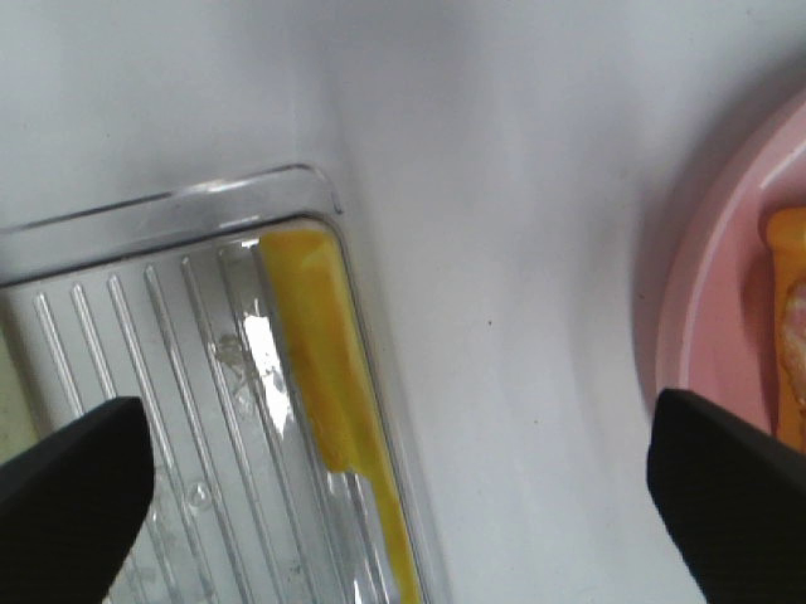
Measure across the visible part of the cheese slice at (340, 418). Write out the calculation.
True size: about 2.3 cm
Endpoints: (311, 426), (378, 408)
Apparent size = sqrt((378 - 311)^2 + (426 - 408)^2) = 69 px
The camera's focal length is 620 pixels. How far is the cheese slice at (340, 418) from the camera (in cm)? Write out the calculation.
Distance from the camera = focal length * true size / apparent size = 620 * 2.3 / 69 = 20.7 cm
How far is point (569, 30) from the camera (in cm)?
20.2
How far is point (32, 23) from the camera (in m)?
0.182
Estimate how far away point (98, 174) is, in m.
0.190
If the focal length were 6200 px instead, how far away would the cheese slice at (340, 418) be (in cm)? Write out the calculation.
Distance from the camera = focal length * true size / apparent size = 6200 * 2.3 / 69 = 206.7 cm
